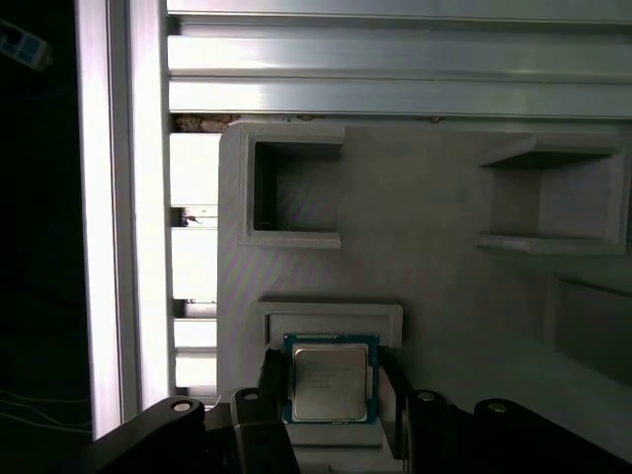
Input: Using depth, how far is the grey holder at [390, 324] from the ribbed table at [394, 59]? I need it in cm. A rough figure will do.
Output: approximately 11cm
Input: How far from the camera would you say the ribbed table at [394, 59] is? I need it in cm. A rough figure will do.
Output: approximately 17cm
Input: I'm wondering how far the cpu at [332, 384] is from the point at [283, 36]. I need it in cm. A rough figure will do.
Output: approximately 15cm
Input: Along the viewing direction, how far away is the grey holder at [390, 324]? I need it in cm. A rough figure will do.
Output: approximately 16cm
